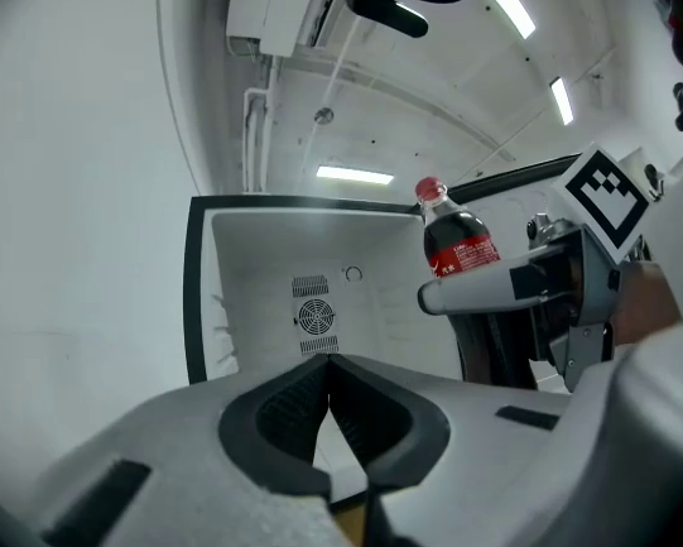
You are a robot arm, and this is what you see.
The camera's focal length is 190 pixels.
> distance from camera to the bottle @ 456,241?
14.3 cm
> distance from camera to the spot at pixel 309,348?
41.5 cm
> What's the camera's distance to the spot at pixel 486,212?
28.9 cm
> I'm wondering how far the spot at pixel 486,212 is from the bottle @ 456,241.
23.6 cm
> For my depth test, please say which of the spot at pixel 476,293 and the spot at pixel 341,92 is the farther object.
the spot at pixel 341,92
